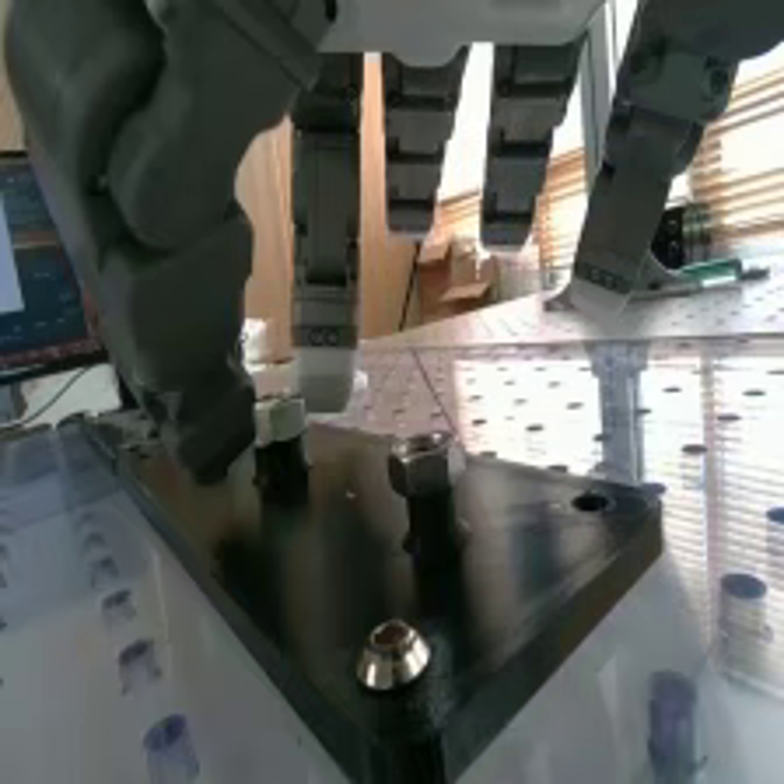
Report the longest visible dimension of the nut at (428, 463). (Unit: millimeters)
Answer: 14 millimeters
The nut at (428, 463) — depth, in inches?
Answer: 3.4 inches
